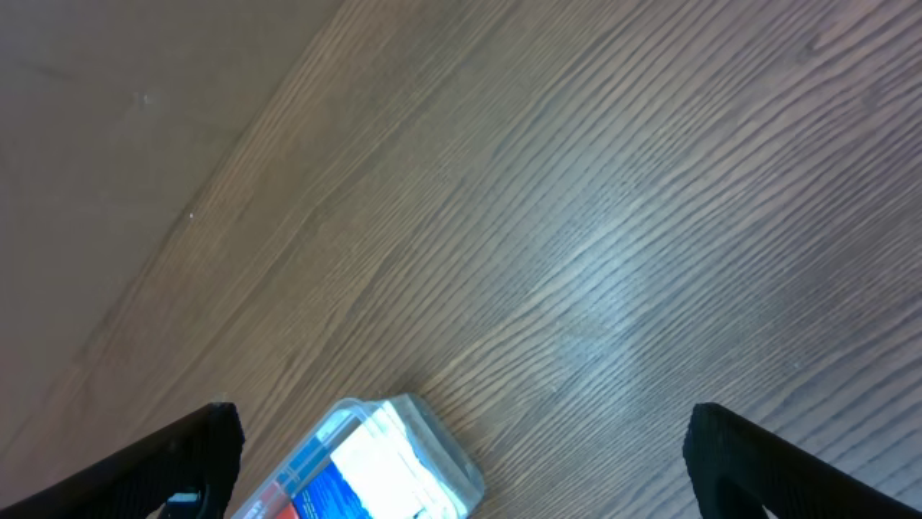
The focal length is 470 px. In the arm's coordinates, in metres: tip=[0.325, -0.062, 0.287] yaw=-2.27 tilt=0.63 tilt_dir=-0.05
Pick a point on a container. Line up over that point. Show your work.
Container: at (431, 441)
Where the gripper would land: (612, 324)
Offset right in the image ≈ -0.145 m
Offset up in the image ≈ -0.102 m
Image right, in the arm's axes = (cos(yaw), sin(yaw)) = (cos(-2.27), sin(-2.27)) = (-0.644, -0.765)
Image up, in the arm's axes = (-sin(yaw), cos(yaw)) = (0.765, -0.644)
Move = offset right × image right + offset up × image up = -0.145 × (-0.644, -0.765) + (-0.102) × (0.765, -0.644) = (0.015, 0.177) m
New position = tip + move = (0.325, -0.062) + (0.015, 0.177) = (0.340, 0.115) m
Length of the move = √(0.015² + 0.177²) = 0.178 m
Lined up before the move (within 0.02 m)? 0.178 ≥ 0.02, so no
